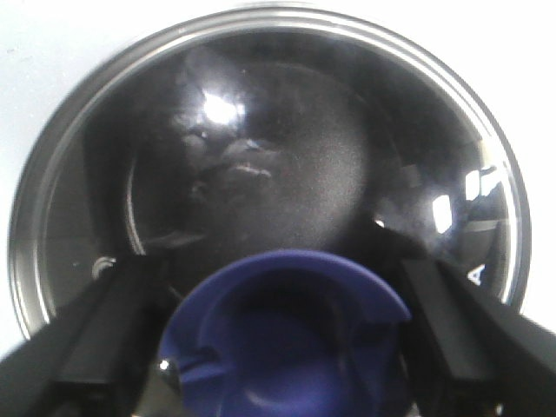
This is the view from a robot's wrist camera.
If you measured straight from the point at 94,115 to the point at 481,174 with a ruler, what would you get?
14.6 cm

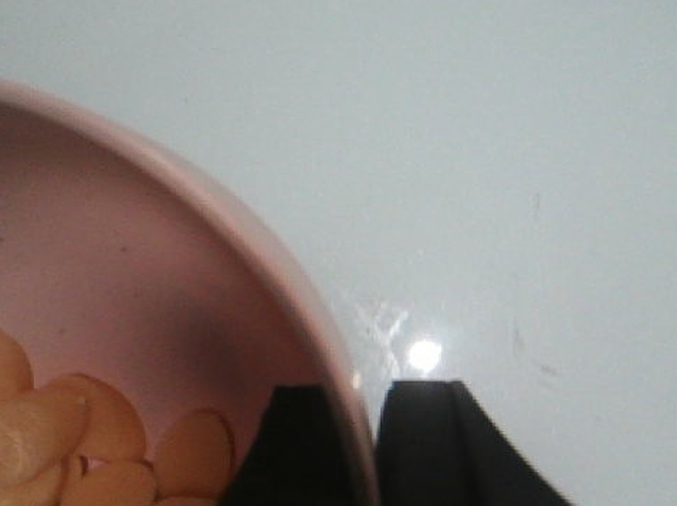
If you measured straight from the point at 266,326 to the point at 81,162 with a ruler, what would you get?
5.0 cm

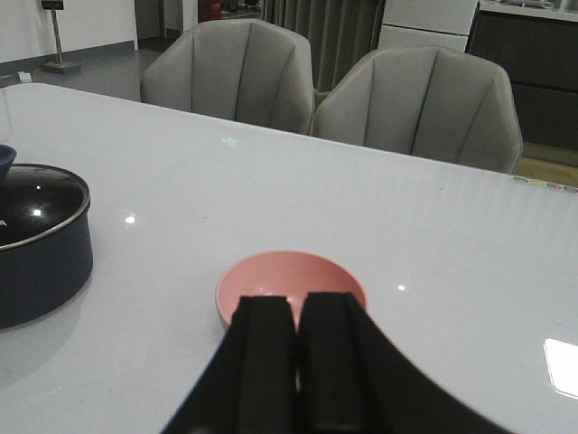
If you measured straight from the point at 484,288 to the point at 297,230 with a ruler, what would you get?
23.8 cm

